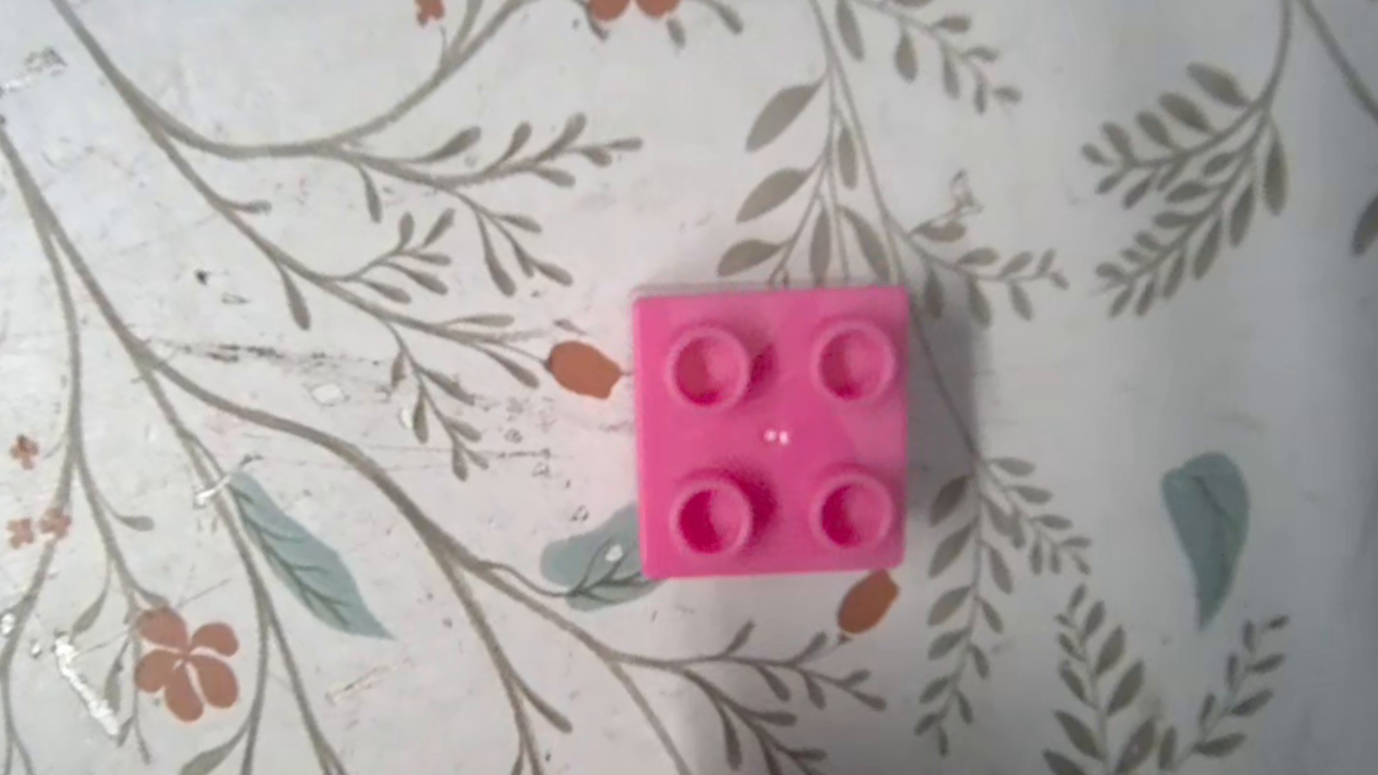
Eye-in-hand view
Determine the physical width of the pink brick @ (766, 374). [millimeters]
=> 32mm
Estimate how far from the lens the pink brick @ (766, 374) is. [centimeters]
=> 11.4cm
